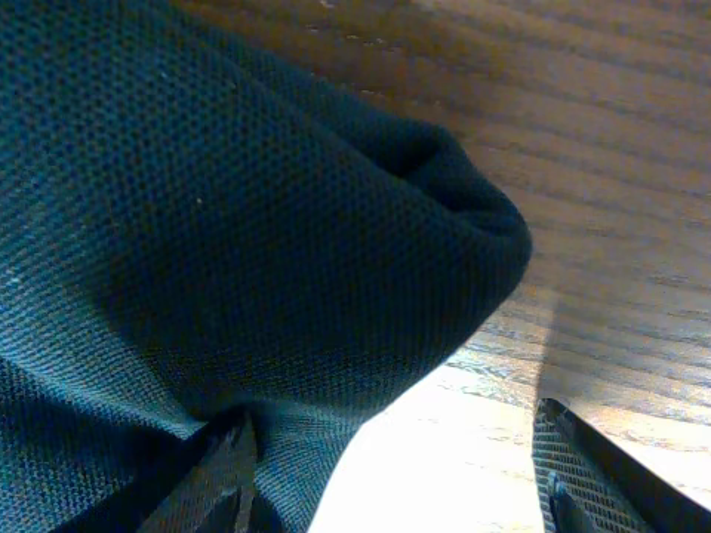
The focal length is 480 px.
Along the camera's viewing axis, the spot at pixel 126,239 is 2.8 in out.
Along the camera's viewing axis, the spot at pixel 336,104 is 2.8 in out.
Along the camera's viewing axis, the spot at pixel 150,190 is 2.7 in out.
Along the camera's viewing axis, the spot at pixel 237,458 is 3.4 in out.
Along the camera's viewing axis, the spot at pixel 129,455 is 3.7 in out.
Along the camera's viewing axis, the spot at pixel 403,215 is 2.7 in out.
